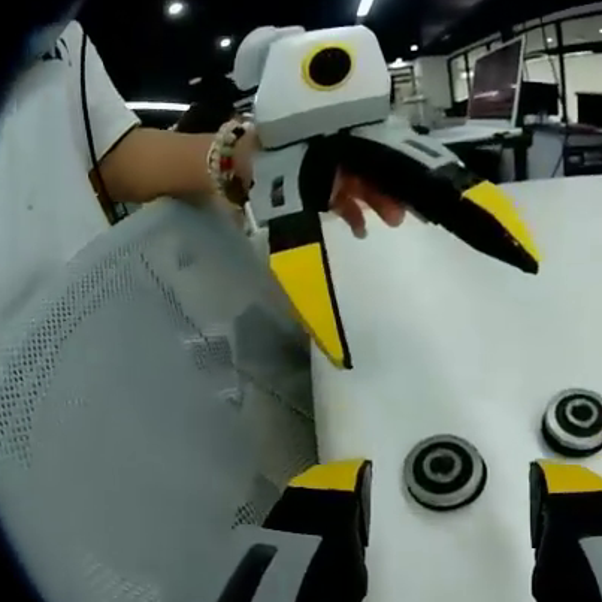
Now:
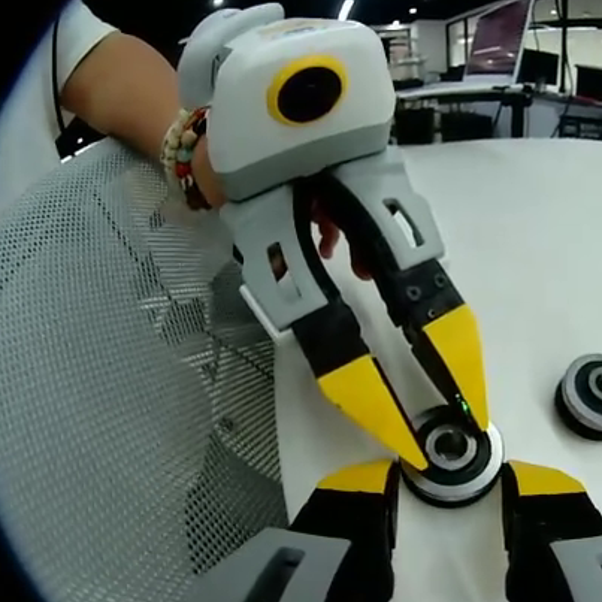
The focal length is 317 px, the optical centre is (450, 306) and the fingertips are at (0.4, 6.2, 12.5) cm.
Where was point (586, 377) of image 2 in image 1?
[563, 408]
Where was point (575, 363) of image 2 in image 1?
[555, 397]
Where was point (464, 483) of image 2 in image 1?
[454, 491]
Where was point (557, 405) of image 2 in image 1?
[542, 430]
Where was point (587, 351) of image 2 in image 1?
[566, 387]
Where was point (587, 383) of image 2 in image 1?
[565, 413]
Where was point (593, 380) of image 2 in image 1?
[569, 410]
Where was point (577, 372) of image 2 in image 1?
[557, 404]
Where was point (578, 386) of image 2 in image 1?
[558, 415]
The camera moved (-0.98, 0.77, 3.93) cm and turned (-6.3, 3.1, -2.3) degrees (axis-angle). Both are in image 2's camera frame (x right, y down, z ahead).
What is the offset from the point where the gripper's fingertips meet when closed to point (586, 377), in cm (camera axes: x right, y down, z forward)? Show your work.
Same point in image 1: (563, 408)
Lens distortion: noticeable, but triangulation still works here
Corrected for the turn = (563, 408) rotated by (6.3, -3.1, 2.3) degrees = (538, 373)
Shift in x = 538 − 586 = -48 px
Pixels from centre = 538 − 450 = 88 px
Depth = (focal length × move right − pixels from centre × move ahead) ÷ shift = (317 × (-0.98) − 88 × 3.93) ÷ (-48) = (-310.66 − 345.84) ÷ (-48) = -656.5 ÷ (-48) = 13.7 cm
Right of the camera ≈ 6.4 cm
Down from the camera ≈ 3.3 cm
From the fingertips = (right, down, depth) − fingertips = (6.4, 3.3, 13.7) − (0.4, 6.2, 12.5) = (6.0, -2.9, 1.2) cm
If I closed now, would that point be between the fingertips? no
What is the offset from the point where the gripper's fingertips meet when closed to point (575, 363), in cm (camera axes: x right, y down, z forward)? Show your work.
Same point in image 1: (555, 397)
Lens distortion: small
Corrected for the turn = (555, 397) rotated by (6.3, -3.1, 2.3) degrees = (531, 363)
Shift in x = 531 − 575 = -44 px
Pixels from centre = 531 − 450 = 81 px
Depth = (focal length × move right − pixels from centre × move ahead) ÷ shift = (317 × (-0.98) − 81 × 3.93) ÷ (-44) = (-310.66 − 318.33) ÷ (-44) = -628.99 ÷ (-44) = 14.3 cm
Right of the camera ≈ 6.1 cm
Down from the camera ≈ 2.8 cm
From the fingertips = (right, down, depth) − fingertips = (6.1, 2.8, 14.3) − (0.4, 6.2, 12.5) = (5.7, -3.4, 1.8) cm
If I closed now, would that point be between the fingertips? no
